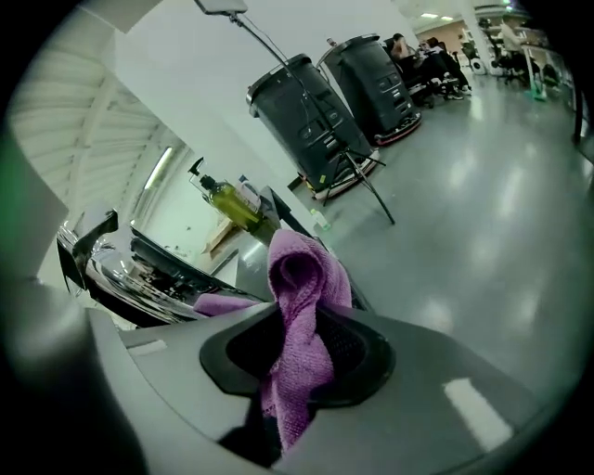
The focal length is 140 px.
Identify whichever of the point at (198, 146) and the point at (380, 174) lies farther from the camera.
The point at (380, 174).

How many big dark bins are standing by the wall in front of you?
There are two big dark bins by the wall.

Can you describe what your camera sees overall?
I'm looking through a fisheye view at a large indoor workspace with a smooth grey floor and white walls. A purple cloth is close in front of me, with a pump bottle of yellow-green liquid just beyond it. Further back there are large dark bins, a tripod stand and some people in the distance.

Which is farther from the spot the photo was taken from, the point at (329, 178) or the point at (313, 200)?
The point at (313, 200).

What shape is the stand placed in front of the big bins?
A thin pole on three splayed legs

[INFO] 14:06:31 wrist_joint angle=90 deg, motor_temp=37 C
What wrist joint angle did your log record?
90 degrees

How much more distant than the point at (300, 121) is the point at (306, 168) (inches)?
Roughly 8.1 inches.

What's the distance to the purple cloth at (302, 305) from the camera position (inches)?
Roughly 3.8 inches.

